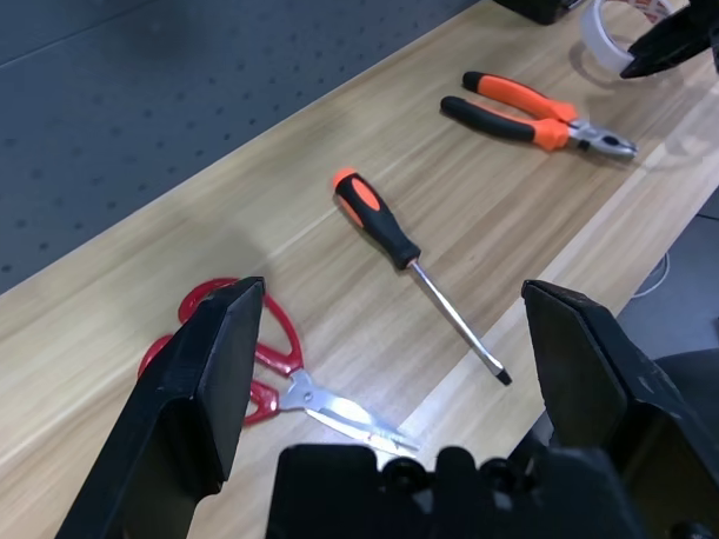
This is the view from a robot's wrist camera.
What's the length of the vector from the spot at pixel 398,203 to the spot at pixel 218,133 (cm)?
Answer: 14.3 centimeters
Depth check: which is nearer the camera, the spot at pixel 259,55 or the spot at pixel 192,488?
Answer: the spot at pixel 192,488
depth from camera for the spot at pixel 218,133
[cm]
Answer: 34.2 centimeters
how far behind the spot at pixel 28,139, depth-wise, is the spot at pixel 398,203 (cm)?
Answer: 8.9 centimeters
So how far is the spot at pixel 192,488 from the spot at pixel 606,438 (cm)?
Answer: 7.7 centimeters
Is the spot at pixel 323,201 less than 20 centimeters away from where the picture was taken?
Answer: no
